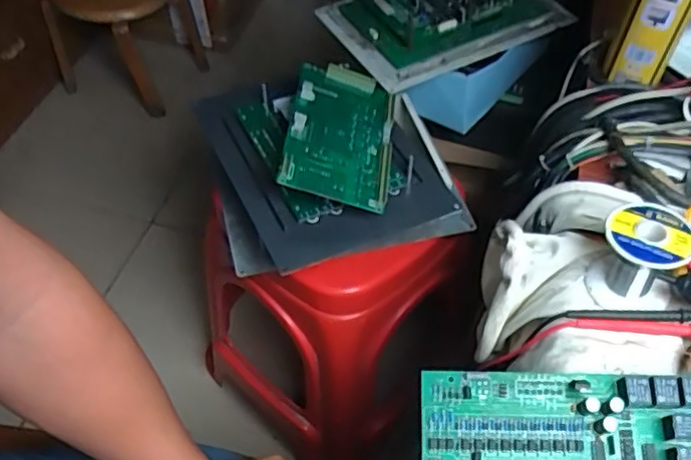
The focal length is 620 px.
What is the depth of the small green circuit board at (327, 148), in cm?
72.6
